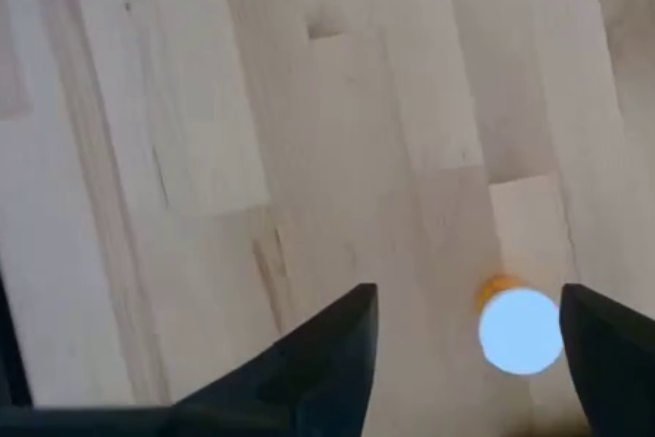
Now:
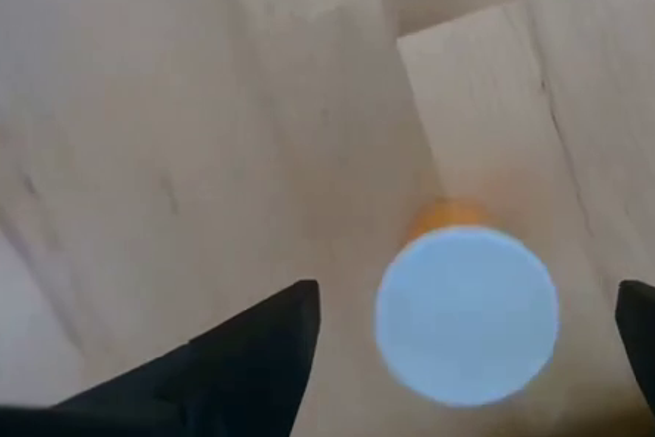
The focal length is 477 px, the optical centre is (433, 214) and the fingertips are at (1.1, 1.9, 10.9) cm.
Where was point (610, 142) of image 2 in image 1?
[598, 253]
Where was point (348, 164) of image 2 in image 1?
[452, 250]
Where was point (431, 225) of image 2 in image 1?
[501, 287]
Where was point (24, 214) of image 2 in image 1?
[270, 252]
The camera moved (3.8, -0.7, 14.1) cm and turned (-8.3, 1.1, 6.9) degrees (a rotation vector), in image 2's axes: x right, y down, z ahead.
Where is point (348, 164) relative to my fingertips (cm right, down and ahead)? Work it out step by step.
Same point in image 1: (452, 250)
Lens distortion: small
With the camera's turn undone = (452, 250) rotated by (8.3, -1.1, -6.9) degrees = (443, 179)
Parallax in x = 443 − 348 = 95 px
Pixels from centre = 443 − 433 = 10 px
Depth = (focal length × move right − pixels from centre × move ahead) ÷ parallax = (477 × 3.8 − 10 × 14.1) ÷ 95 = (1812.6 − 141) ÷ 95 = 1671.6 ÷ 95 = 17.6 cm
Right of the camera = (x − centre x) × depth ÷ focal length = (348 − 433) × 17.6 ÷ 477 = -3.1 cm
Down from the camera = (y − centre y) × depth ÷ focal length = (164 − 214) × 17.6 ÷ 477 = -1.8 cm
From the fingertips = (right, down, depth) − fingertips = (-3.1, -1.8, 17.6) − (1.1, 1.9, 10.9) = (-4.2, -3.7, 6.7) cm
Between the fingers? no
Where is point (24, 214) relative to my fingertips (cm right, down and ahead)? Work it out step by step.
Same point in image 1: (270, 252)
Lens distortion: small
With the camera's turn undone = (270, 252) rotated by (8.3, -1.1, -6.9) degrees = (262, 203)
Parallax in x = 262 − 24 = 238 px
Pixels from centre = 262 − 433 = -171 px
Depth = (focal length × move right − pixels from centre × move ahead) ÷ parallax = (477 × 3.8 − (-171) × 14.1) ÷ 238 = (1812.6 − (-2411.1)) ÷ 238 = 4223.7 ÷ 238 = 17.7 cm
Right of the camera ≈ -15.4 cm
Down from the camera ≈ 0.0 cm
From the fingertips = (right, down, depth) − fingertips = (-15.4, 0.0, 17.7) − (1.1, 1.9, 10.9) = (-16.5, -1.9, 6.8) cm
Between the fingers? no
